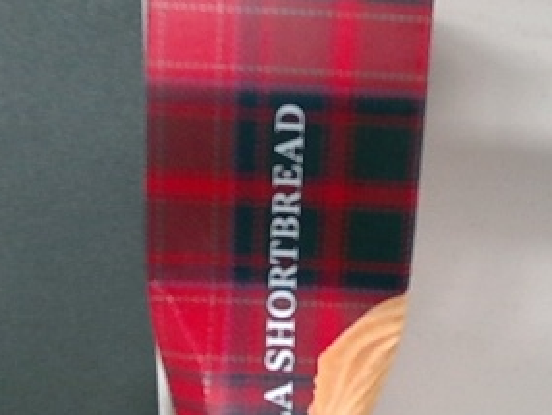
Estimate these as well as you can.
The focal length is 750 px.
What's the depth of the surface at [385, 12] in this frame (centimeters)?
10.3
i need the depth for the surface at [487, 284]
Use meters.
0.223
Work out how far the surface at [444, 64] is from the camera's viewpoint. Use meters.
0.212
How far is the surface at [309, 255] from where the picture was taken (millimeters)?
109
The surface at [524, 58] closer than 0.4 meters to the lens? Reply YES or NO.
YES.
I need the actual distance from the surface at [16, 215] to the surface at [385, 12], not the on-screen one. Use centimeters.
15.1
